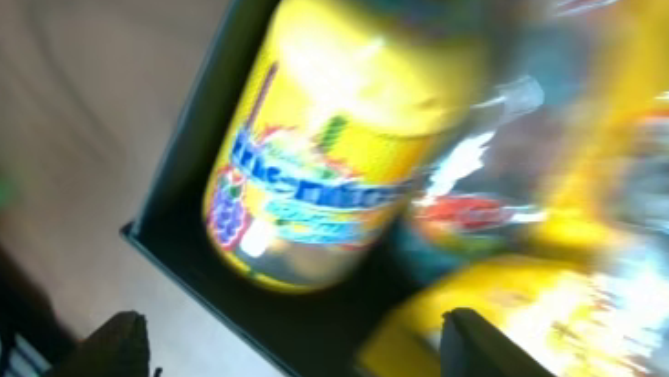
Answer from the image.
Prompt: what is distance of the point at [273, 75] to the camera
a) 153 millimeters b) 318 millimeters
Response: a)

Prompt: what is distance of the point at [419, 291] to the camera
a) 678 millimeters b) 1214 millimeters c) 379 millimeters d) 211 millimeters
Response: d)

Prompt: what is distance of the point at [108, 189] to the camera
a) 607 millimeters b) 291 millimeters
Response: b)

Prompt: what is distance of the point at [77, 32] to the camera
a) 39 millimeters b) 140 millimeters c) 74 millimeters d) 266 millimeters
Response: d)

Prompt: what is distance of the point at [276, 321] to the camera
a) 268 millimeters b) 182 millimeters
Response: b)

